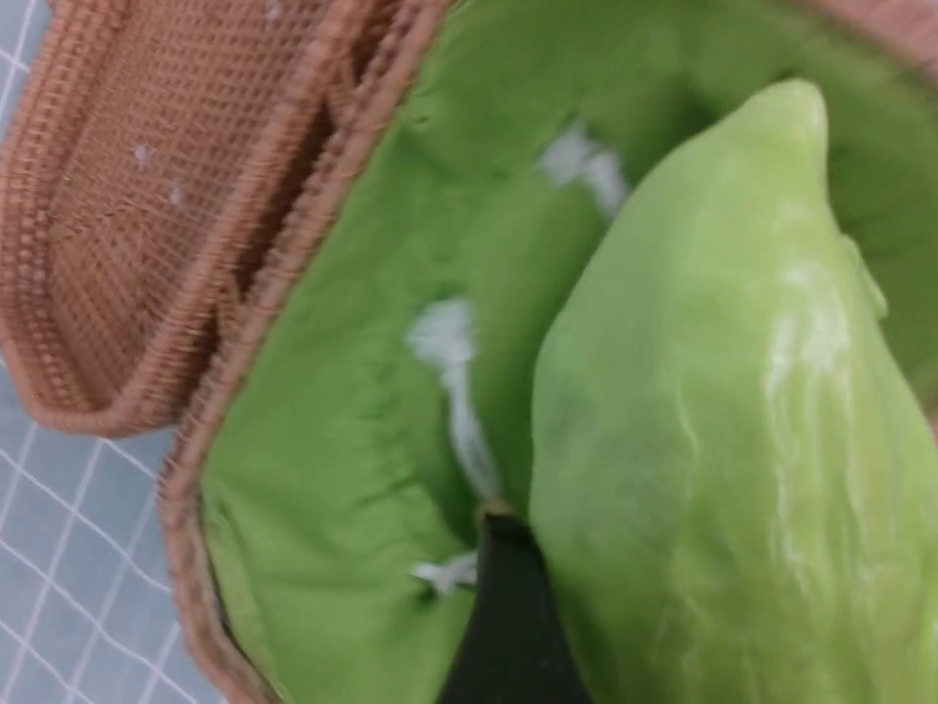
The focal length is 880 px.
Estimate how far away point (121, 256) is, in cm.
39.5
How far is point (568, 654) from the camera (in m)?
0.08
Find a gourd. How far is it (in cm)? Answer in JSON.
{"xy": [736, 441], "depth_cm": 8.4}
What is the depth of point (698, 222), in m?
0.09
